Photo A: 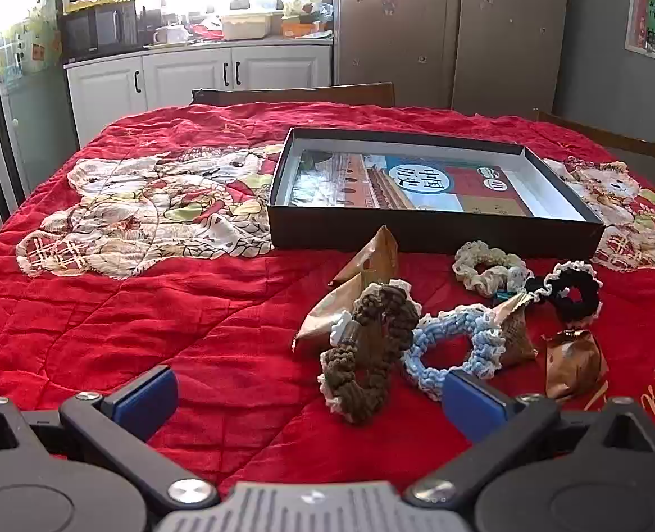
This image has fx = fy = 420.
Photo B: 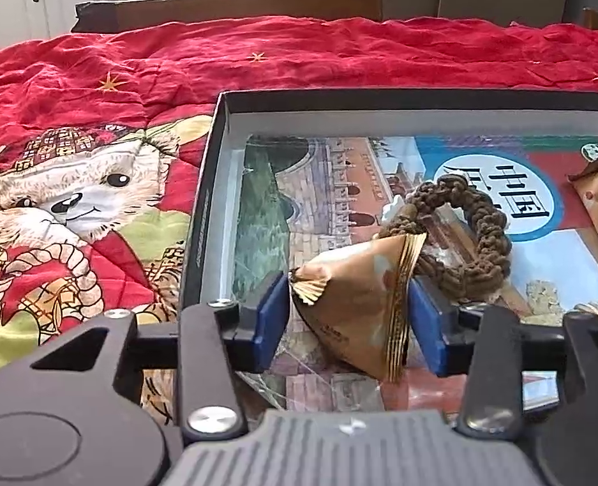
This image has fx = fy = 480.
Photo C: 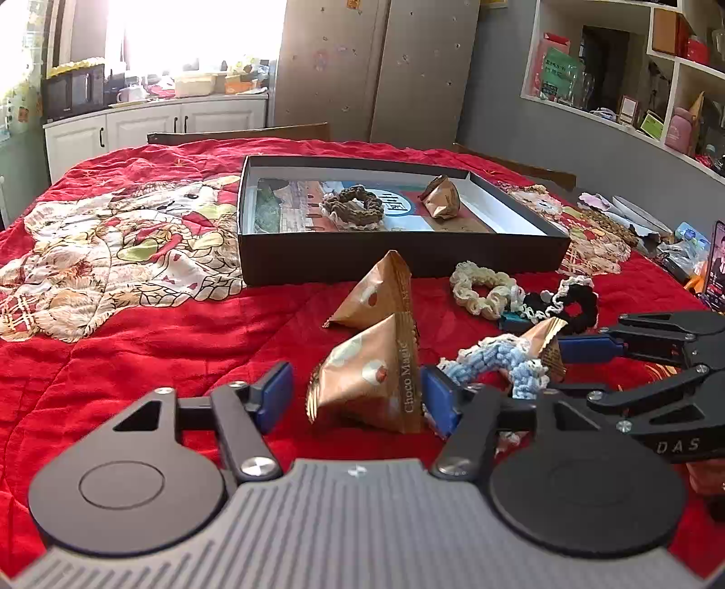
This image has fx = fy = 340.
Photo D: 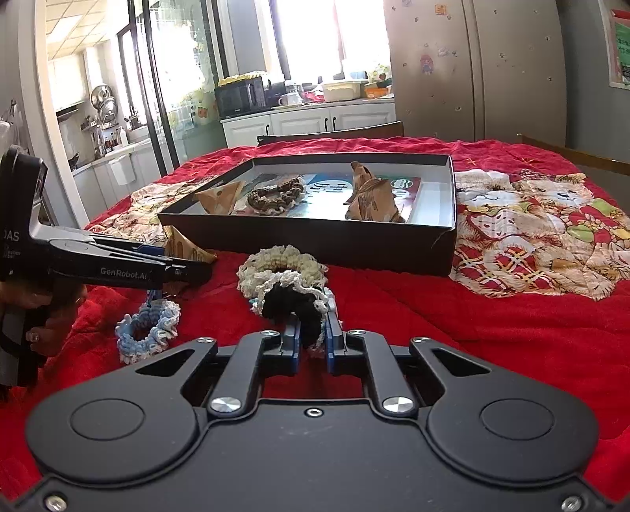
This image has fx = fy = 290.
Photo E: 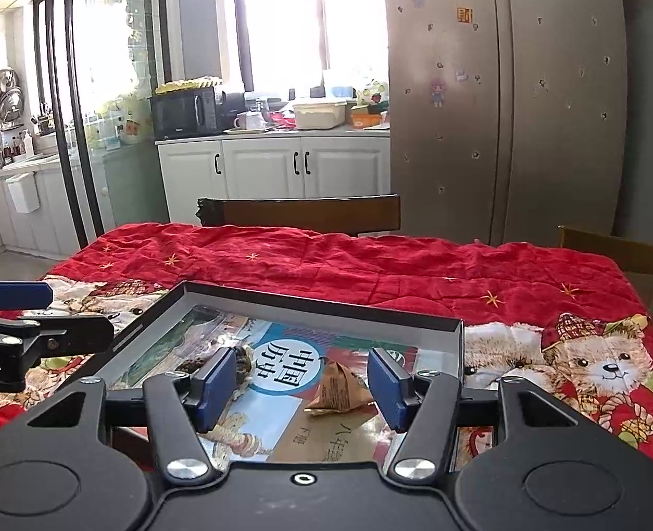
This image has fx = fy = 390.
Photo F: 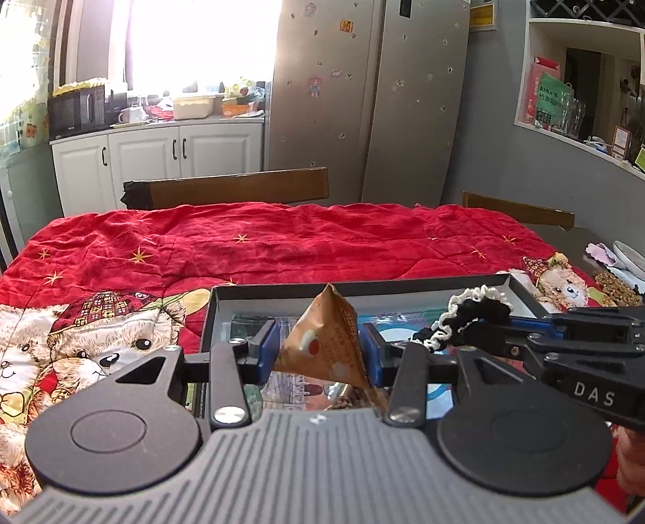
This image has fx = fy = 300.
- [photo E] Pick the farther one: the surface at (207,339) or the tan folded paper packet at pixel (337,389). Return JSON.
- {"estimate": "surface at (207,339)"}
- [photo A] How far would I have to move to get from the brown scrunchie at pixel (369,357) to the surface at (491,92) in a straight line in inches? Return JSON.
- {"estimate_in": 60.9}
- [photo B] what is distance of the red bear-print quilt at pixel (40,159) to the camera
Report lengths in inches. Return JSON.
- {"estimate_in": 11.4}
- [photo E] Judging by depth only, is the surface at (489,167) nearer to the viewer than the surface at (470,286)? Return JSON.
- {"estimate": false}
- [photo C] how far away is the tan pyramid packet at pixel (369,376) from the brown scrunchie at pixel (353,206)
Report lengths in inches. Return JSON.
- {"estimate_in": 8.8}
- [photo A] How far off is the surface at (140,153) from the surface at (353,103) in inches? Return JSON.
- {"estimate_in": 21.0}
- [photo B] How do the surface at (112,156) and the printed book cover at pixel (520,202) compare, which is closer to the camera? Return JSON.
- {"estimate": "printed book cover at pixel (520,202)"}
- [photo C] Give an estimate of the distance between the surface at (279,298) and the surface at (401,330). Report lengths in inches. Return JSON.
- {"estimate_in": 3.9}
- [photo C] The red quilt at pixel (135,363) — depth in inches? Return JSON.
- {"estimate_in": 6.1}
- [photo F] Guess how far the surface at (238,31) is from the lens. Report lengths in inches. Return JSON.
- {"estimate_in": 58.1}
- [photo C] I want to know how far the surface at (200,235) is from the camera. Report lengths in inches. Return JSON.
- {"estimate_in": 11.0}
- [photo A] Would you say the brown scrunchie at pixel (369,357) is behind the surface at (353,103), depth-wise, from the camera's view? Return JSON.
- {"estimate": false}
